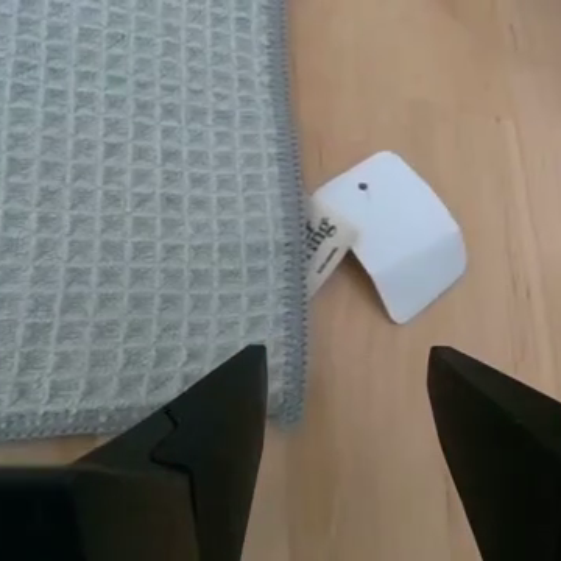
How far must the fingertips go to be at the tag?
5.2 centimetres
